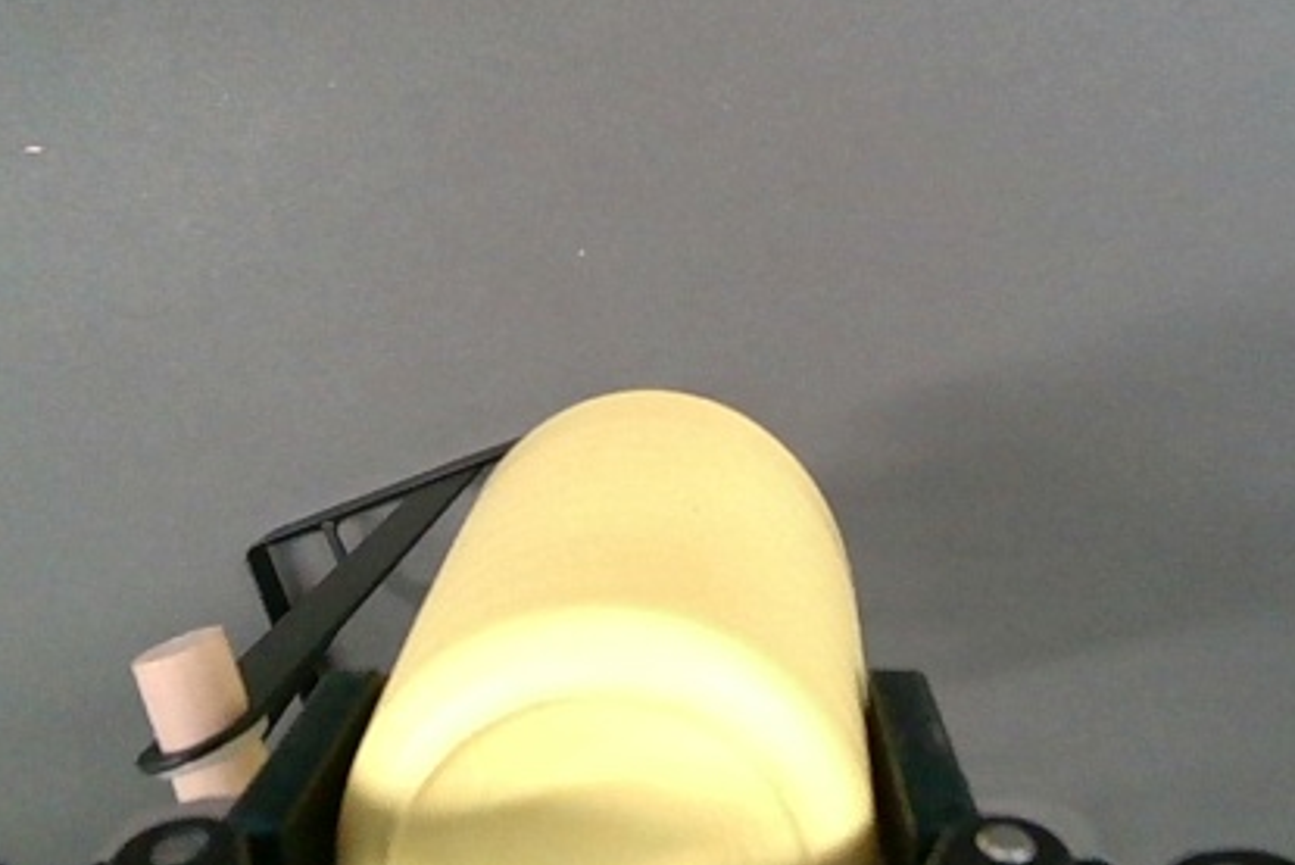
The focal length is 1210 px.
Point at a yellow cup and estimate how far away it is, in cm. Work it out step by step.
Location: (603, 829)
Opposite edges: (372, 726), (862, 726)
Size in pixels = 862 − 372 = 490 px
True size ≈ 5.3 cm
Depth = focal length × true size / size in pixels = 1210 × 5.3 / 490 = 13.1 cm
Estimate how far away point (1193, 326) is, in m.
0.343
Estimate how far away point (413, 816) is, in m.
0.127
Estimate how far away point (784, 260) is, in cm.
34.6
